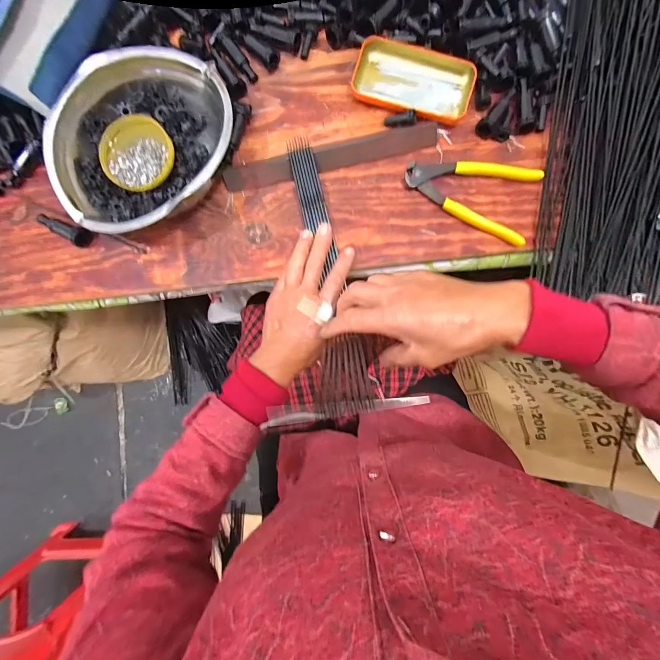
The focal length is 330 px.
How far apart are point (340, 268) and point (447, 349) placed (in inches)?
6.58

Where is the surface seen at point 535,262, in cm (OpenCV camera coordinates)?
(25.3, -8.3, 40.1)

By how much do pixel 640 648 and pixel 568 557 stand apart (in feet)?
0.123

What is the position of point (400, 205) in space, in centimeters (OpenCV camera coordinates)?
(8.8, -15.6, 40.9)

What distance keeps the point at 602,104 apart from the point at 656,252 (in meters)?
0.187

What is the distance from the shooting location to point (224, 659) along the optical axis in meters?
0.174

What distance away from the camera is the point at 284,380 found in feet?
1.155

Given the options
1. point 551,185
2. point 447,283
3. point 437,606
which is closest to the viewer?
point 437,606

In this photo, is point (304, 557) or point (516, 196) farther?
point (516, 196)

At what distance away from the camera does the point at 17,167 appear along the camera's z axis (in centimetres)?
41.2

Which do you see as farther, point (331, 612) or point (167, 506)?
point (167, 506)

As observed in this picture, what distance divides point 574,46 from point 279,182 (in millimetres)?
397

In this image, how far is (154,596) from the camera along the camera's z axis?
0.234 m

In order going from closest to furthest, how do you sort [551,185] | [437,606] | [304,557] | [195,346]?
[437,606] → [304,557] → [551,185] → [195,346]

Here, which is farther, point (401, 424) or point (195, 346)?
point (195, 346)

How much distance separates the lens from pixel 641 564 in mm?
155

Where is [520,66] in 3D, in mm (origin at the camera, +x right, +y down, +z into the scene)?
(233, -321, 399)

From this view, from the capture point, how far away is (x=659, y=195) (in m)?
0.377

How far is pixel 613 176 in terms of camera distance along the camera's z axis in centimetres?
38.5

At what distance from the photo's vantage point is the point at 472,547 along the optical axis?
191 mm

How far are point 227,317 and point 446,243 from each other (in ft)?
2.695

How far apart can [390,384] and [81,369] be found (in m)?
0.917

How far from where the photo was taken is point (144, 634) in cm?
20.9
